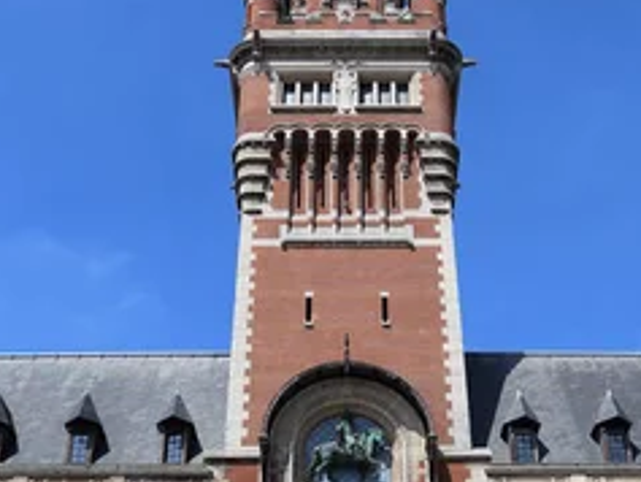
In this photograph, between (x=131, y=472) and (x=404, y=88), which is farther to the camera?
(x=404, y=88)

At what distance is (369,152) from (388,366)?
7993 mm

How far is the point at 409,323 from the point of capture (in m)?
35.0

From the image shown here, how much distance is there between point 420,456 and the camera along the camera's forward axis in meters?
32.2

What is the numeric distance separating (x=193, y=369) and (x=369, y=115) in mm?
10150

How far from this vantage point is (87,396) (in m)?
34.9

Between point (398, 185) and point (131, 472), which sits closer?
point (131, 472)

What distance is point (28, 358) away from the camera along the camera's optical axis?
130ft

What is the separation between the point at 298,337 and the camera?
34.8 metres

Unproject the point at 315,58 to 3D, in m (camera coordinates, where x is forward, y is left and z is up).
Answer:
(40.56, 0.17, 6.12)

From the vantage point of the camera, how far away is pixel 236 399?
111 ft

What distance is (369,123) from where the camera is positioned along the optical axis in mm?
39039

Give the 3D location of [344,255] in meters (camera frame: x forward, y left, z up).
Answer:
(36.51, -0.76, -0.47)

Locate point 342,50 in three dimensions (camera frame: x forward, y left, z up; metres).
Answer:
(40.62, -0.75, 6.41)

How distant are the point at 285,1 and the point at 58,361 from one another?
16337 mm

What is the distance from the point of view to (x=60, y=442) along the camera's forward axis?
3493 cm

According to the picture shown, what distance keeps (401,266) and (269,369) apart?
5.39 m

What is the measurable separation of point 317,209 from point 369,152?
8.73 feet

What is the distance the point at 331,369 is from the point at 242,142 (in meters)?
9.42

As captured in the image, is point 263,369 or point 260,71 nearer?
point 263,369

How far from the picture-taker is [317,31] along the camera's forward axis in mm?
41082
